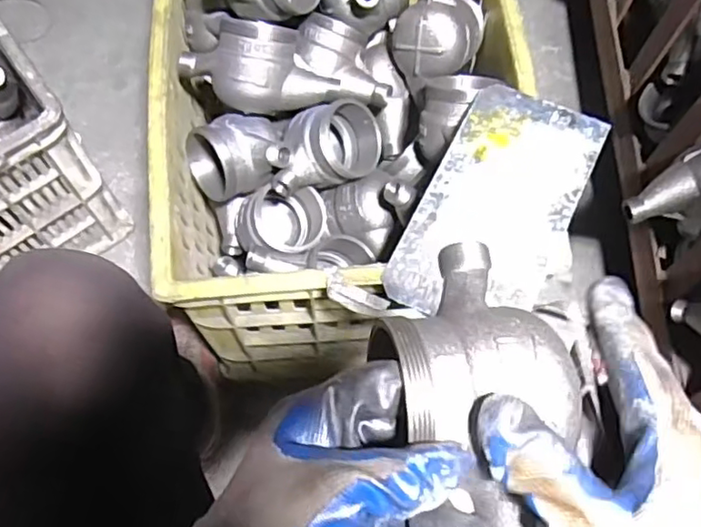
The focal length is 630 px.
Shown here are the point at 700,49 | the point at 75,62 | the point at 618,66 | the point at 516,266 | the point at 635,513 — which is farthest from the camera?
the point at 75,62

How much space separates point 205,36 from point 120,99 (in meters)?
0.307

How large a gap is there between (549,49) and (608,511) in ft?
2.974

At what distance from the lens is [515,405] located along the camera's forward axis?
0.781 feet

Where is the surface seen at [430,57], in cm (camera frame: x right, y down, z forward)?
(8.1, -21.1, 66.6)

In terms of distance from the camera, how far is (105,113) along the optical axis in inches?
36.73

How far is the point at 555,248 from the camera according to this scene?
0.534 meters

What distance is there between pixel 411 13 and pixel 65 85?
59.1 centimetres

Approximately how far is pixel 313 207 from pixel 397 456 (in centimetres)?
47.5

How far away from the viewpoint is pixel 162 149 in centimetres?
57.6

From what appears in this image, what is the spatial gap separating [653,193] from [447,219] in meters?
0.231

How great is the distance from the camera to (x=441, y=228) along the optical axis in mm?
539

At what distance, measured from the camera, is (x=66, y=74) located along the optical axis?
0.983 meters

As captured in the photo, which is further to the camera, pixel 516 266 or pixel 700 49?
pixel 700 49

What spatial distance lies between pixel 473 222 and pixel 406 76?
9.13 inches

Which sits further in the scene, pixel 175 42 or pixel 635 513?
pixel 175 42

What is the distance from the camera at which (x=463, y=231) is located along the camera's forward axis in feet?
1.771

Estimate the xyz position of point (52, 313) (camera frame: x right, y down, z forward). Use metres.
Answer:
(-0.177, 0.030, 0.361)

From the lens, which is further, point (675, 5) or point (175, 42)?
point (675, 5)

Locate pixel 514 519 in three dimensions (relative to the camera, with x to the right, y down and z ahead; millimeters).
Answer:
(68, 106, 258)

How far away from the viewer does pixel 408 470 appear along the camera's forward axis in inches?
8.78

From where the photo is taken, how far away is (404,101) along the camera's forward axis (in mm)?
724

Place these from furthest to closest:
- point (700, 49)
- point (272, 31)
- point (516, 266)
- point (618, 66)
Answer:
point (618, 66), point (700, 49), point (272, 31), point (516, 266)
